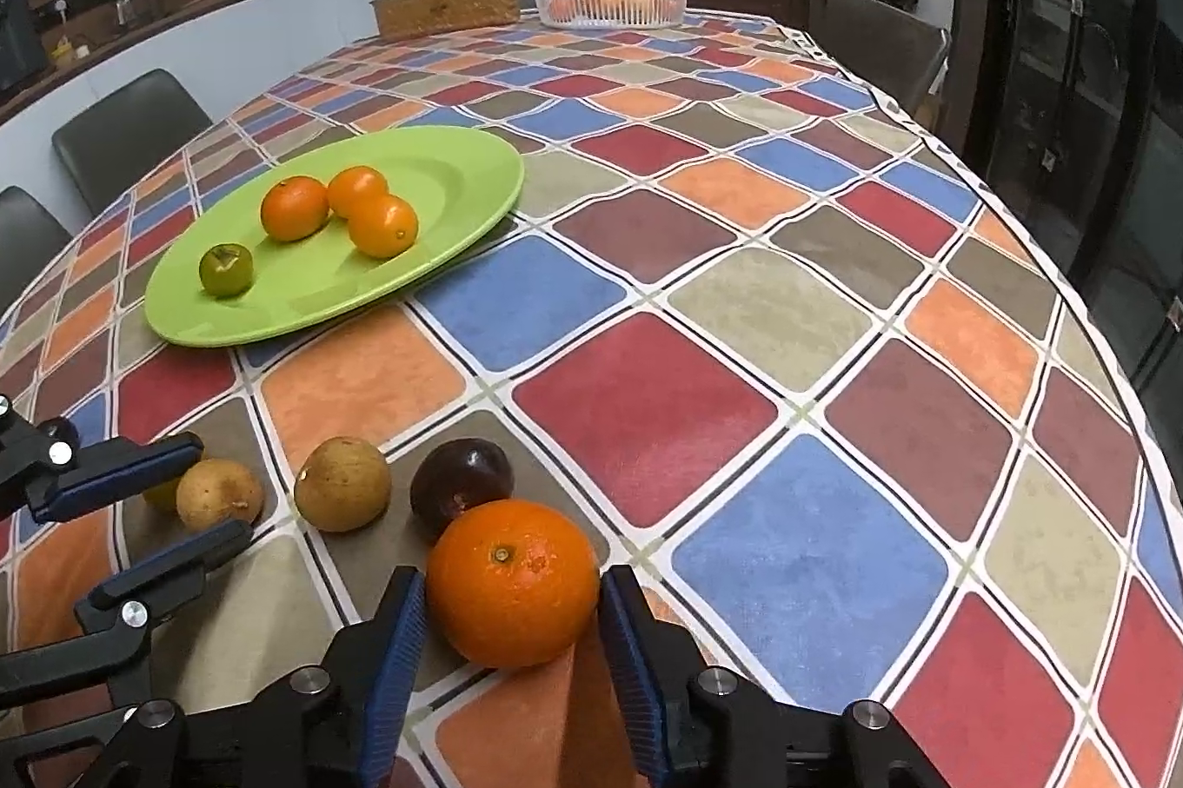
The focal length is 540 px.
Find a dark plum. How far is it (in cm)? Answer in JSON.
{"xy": [463, 479], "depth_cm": 13.3}
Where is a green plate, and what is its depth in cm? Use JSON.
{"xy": [453, 185], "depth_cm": 26.8}
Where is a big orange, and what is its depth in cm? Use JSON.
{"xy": [514, 580], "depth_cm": 10.6}
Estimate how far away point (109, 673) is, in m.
0.091
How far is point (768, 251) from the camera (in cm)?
21.4
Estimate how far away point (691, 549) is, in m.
0.136
